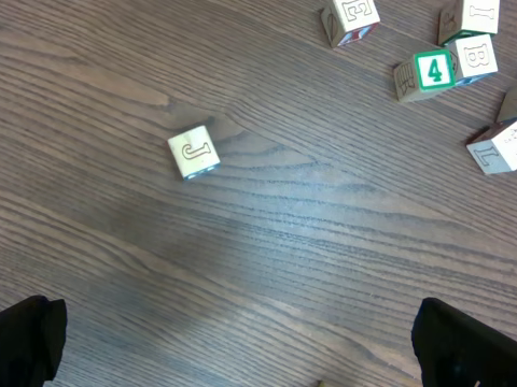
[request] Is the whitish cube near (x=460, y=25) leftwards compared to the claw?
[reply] No.
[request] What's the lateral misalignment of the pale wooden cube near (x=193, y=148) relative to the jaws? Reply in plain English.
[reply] The left/right gap between the gripper fingers and the pale wooden cube near (x=193, y=148) measures 24 mm to the left.
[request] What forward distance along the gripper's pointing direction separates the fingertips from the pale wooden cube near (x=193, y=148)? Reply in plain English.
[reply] The axial distance from the jaws to the pale wooden cube near (x=193, y=148) is 174 mm.
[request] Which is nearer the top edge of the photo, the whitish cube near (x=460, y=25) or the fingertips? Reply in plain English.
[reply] The whitish cube near (x=460, y=25) is closer to the top edge than the fingertips.
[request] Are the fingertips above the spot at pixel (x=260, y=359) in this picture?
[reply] Yes.
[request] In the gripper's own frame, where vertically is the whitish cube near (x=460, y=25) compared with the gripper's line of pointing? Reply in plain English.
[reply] In end-effector coordinates, the vertical delta from the gripper's pointing axis to the whitish cube near (x=460, y=25) is 72 mm up.
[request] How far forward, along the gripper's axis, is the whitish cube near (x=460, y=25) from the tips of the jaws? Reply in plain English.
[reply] The fingertips would come level with the whitish cube near (x=460, y=25) after a forward move of 234 mm.
